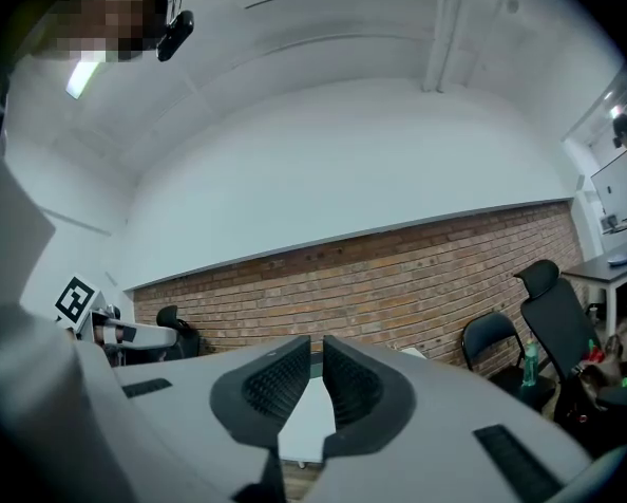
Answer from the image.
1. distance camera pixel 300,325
The depth is 90.3 centimeters.
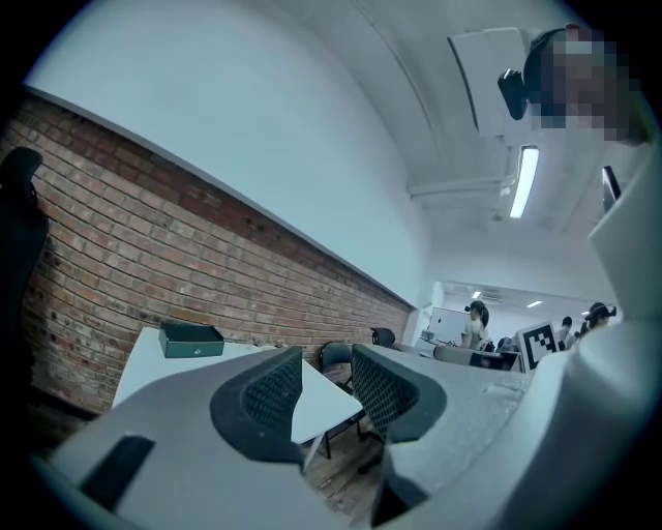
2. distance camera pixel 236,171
The depth is 54.5 centimeters.
